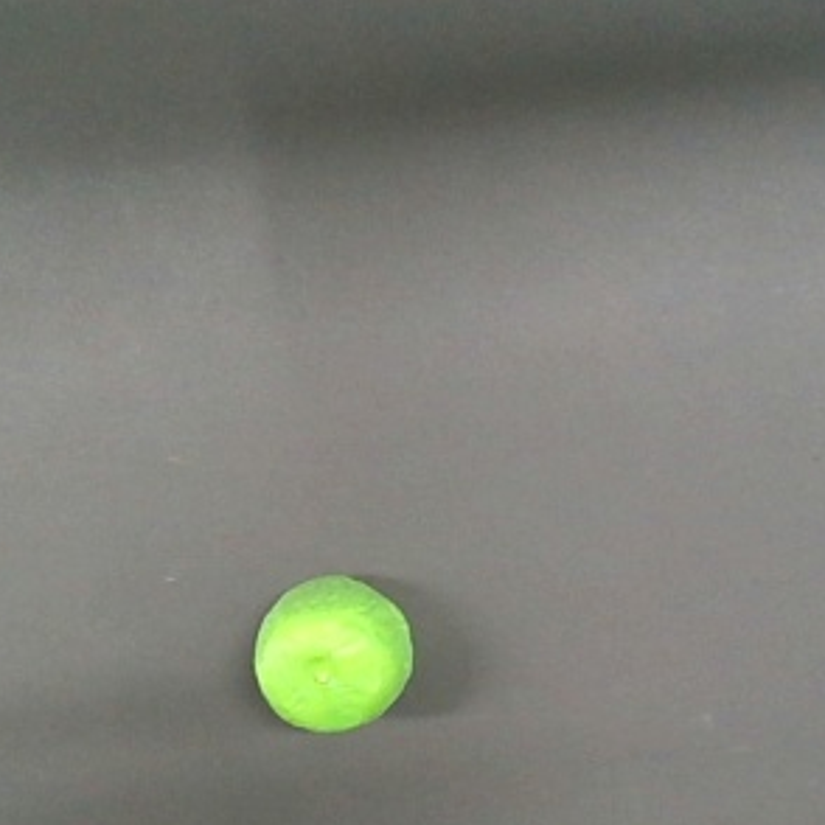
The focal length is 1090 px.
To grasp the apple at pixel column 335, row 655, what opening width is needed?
77 mm.
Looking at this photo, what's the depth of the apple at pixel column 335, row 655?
504 mm.
